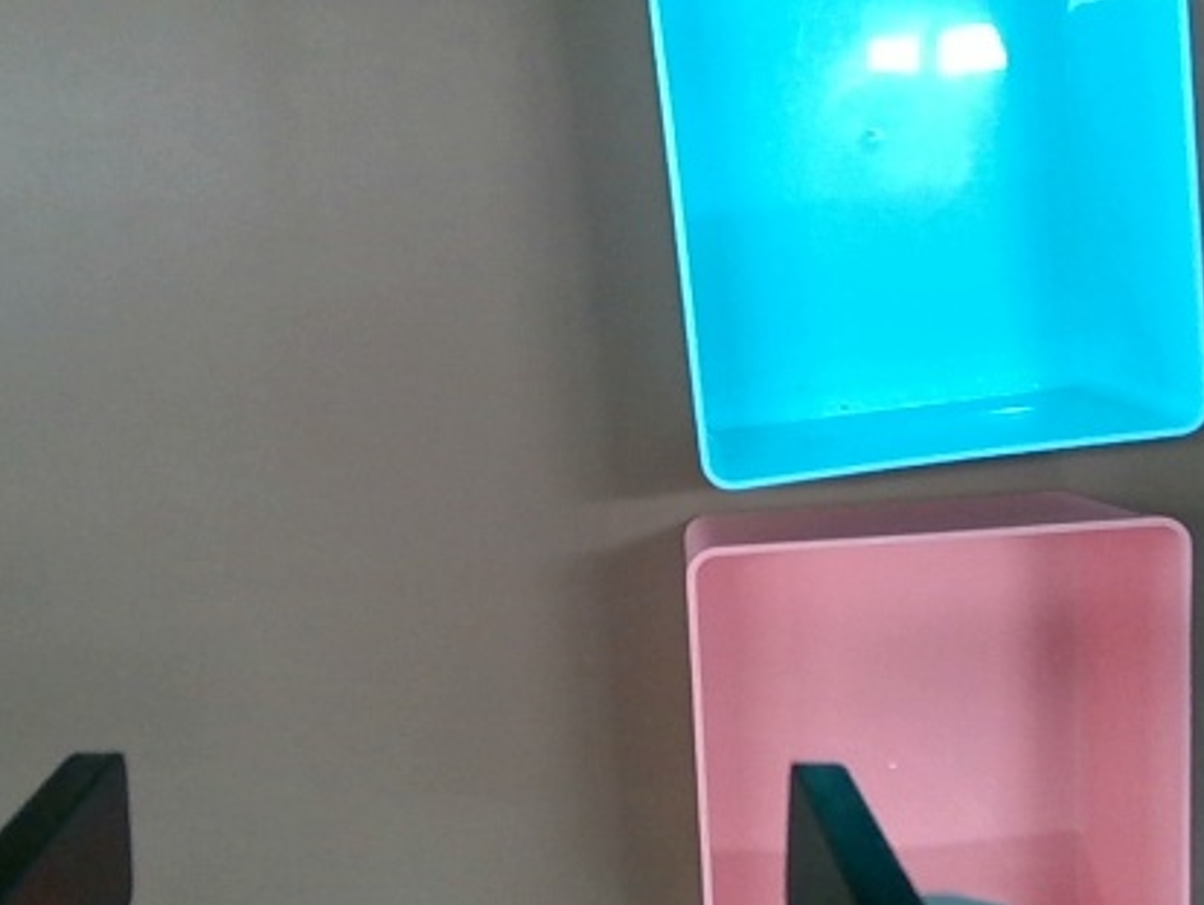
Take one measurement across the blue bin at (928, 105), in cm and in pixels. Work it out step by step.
Real size ≈ 25.1 cm
Edges: (667, 136), (1190, 76)
Size in pixels = √((1190 − 667)² + (136 − 76)²) = 526 px
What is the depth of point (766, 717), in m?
0.649
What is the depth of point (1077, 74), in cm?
59.3
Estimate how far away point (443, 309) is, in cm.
62.6
